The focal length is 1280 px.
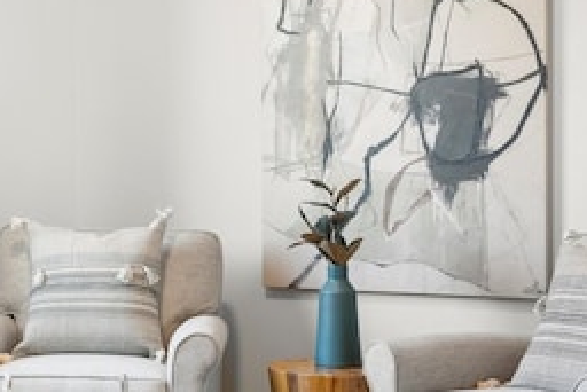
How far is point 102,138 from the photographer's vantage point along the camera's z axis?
15.9 feet

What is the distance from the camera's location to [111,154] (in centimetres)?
483

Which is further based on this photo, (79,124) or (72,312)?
(79,124)

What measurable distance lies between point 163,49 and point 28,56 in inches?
19.8

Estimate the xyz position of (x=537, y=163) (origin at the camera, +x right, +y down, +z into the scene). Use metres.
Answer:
(0.73, -0.10, 3.96)

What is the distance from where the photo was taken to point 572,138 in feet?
12.9

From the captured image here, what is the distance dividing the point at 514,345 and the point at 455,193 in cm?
64

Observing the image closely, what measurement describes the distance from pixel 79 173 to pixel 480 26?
169 centimetres

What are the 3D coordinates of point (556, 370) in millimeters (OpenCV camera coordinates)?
(648, 434, 3268)

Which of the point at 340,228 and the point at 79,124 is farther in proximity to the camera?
the point at 79,124

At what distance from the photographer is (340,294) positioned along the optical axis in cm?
384

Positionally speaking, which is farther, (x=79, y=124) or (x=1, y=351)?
(x=79, y=124)

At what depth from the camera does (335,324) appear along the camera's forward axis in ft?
12.5

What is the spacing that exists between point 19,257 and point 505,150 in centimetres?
160

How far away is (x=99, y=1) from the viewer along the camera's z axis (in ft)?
15.9

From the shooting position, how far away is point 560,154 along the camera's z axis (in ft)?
13.0

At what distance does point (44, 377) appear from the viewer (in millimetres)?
3603

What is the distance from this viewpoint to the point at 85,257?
4029mm

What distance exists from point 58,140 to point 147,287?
103 centimetres

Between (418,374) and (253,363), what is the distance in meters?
1.26

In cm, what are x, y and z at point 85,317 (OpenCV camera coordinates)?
(-64, 38, 394)
